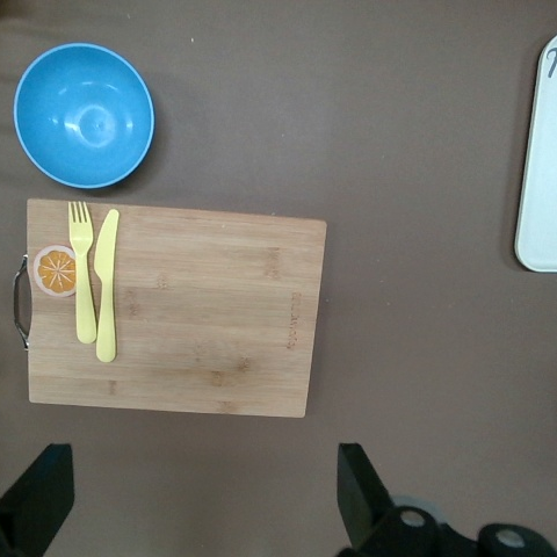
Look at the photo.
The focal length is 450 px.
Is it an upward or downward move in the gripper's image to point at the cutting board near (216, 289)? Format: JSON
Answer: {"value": "up"}
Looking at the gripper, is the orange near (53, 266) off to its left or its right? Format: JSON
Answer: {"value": "left"}
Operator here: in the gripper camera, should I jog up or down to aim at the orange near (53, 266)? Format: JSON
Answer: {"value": "up"}
